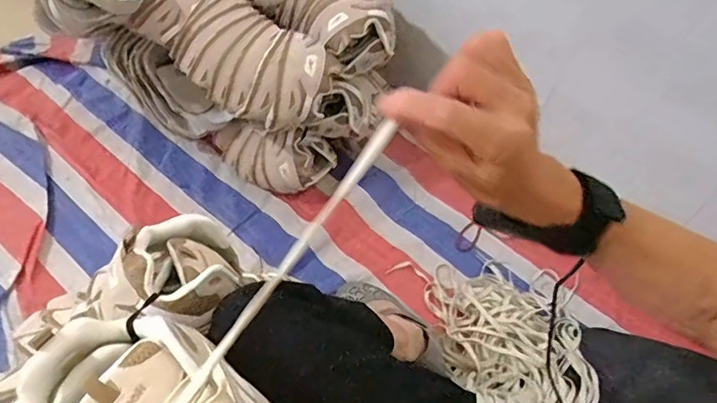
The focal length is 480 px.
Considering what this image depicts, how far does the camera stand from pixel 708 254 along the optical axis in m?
0.33

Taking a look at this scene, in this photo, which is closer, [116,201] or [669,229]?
[669,229]

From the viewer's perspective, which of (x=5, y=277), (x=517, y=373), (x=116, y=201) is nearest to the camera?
(x=517, y=373)

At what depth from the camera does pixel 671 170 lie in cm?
85.3

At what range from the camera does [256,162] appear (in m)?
0.90

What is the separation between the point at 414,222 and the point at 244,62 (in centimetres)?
41.6

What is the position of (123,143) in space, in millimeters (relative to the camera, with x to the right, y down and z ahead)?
(-515, -127, 1035)

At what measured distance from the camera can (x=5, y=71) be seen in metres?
1.13

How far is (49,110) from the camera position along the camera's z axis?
1066mm

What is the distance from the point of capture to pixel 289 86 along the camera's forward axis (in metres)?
0.75

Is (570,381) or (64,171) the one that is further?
(64,171)

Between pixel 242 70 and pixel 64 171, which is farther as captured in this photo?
pixel 64 171

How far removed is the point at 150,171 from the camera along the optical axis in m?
0.99

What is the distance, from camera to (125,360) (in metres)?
0.32

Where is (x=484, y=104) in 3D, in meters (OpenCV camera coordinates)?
(0.068, -0.052, 0.265)

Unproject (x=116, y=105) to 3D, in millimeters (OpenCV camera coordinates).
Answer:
(-563, -223, 1097)

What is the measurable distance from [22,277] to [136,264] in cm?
55.9

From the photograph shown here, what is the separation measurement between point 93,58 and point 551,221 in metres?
1.19

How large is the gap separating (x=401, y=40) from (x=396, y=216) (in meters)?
0.38

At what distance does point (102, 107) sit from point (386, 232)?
72.4 cm

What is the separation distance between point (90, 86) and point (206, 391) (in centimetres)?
104.2

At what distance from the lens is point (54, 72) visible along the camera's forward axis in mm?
1137

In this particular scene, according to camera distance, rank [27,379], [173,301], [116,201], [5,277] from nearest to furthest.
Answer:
[27,379], [173,301], [5,277], [116,201]
